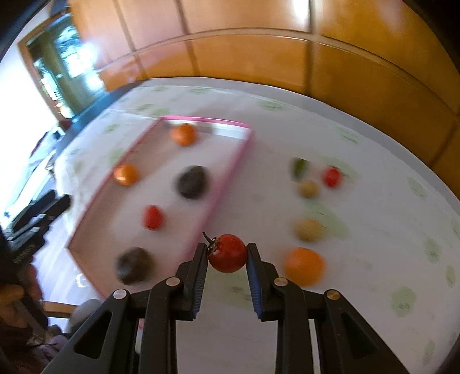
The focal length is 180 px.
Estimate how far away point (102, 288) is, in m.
0.18
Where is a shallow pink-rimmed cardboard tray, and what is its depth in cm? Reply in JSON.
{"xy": [111, 227], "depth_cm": 22.7}
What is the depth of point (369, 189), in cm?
20.6
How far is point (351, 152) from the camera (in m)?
0.24
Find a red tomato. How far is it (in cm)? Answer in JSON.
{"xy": [227, 255], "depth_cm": 10.9}
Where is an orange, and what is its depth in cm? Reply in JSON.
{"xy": [304, 266], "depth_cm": 14.4}
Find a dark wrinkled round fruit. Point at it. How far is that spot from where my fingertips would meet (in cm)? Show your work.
Where the fingertips would meet: pixel (227, 249), depth ≈ 12.9 cm
Dark wrinkled round fruit: pixel (192, 183), depth ≈ 21.3 cm
Ahead = object depth − fingertip depth = 21.3 − 12.9 = 8.4 cm
Right of the fingertips ≈ -4.2 cm
Down from the fingertips ≈ -5.7 cm
Straight-line distance = √(ahead² + right² + down²) = √(8.4² + (-4.2)² + (-5.7)²) = 11.0 cm
